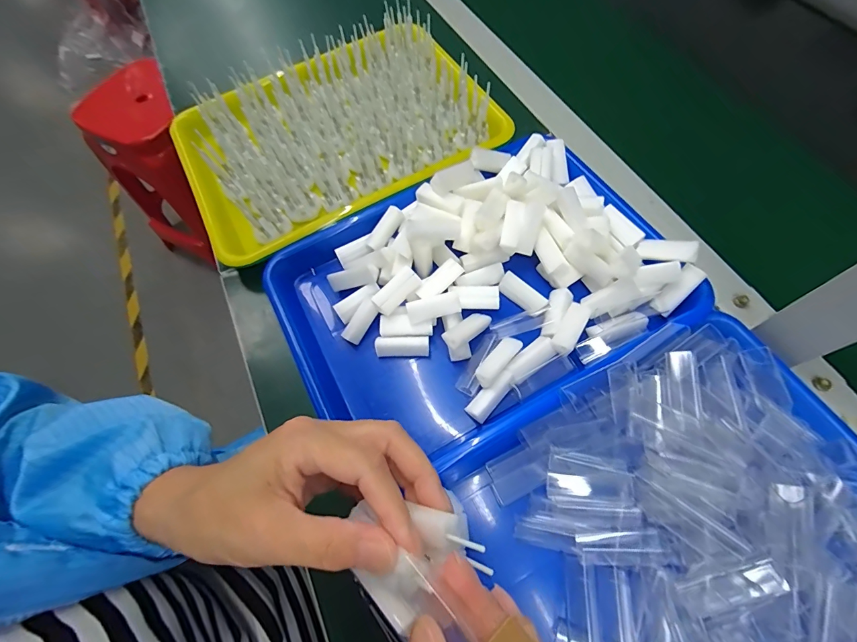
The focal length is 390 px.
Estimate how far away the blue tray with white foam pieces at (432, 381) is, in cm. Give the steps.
Edges: (303, 381), (639, 213)
True size ≈ 33.7 cm
Apparent size = sqrt((639 - 303)^2 + (381 - 213)^2) = 376 px
Distance from the camera = focal length * true size / apparent size = 390 * 33.7 / 376 = 35.0 cm
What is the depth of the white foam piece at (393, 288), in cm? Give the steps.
Edges: (377, 309), (416, 273)
True size ≈ 4.6 cm
Apparent size = sqrt((416 - 377)^2 + (309 - 273)^2) = 53 px
Distance from the camera = focal length * true size / apparent size = 390 * 4.6 / 53 = 33.8 cm
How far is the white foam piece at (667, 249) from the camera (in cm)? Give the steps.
Edges: (635, 249), (698, 252)
True size ≈ 5.3 cm
Apparent size = sqrt((698 - 635)^2 + (252 - 249)^2) = 63 px
Distance from the camera = focal length * true size / apparent size = 390 * 5.3 / 63 = 32.8 cm
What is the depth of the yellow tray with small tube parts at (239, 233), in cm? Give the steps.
Edges: (204, 227), (509, 115)
True size ≈ 36.2 cm
Apparent size = sqrt((509 - 204)^2 + (227 - 115)^2) = 325 px
Distance from the camera = focal length * true size / apparent size = 390 * 36.2 / 325 = 43.4 cm
